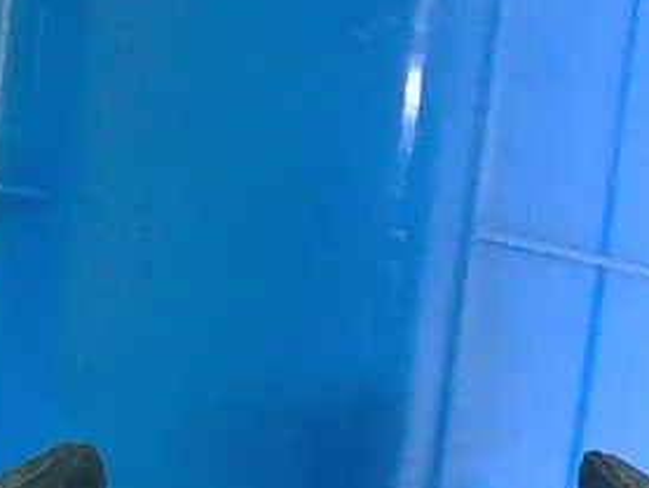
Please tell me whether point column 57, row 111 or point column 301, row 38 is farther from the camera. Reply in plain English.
Comparing point column 57, row 111 with point column 301, row 38, the object at greater depth is point column 57, row 111.
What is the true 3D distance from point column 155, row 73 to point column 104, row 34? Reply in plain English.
Point column 104, row 34 lies at a distance from point column 155, row 73 of about 0.6 inches.
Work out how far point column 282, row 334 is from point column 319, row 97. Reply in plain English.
From point column 282, row 334 to point column 319, row 97 it is 1.5 inches.
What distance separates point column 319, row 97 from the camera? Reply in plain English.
The range from the camera to point column 319, row 97 is 5.9 inches.
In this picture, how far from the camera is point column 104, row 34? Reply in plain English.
Point column 104, row 34 has a depth from the camera of 6.7 inches.
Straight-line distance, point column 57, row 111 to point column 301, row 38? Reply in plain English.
The distance separating point column 57, row 111 and point column 301, row 38 is roughly 2.0 inches.
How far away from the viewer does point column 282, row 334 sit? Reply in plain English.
Along the camera's viewing axis, point column 282, row 334 is 5.9 inches out.
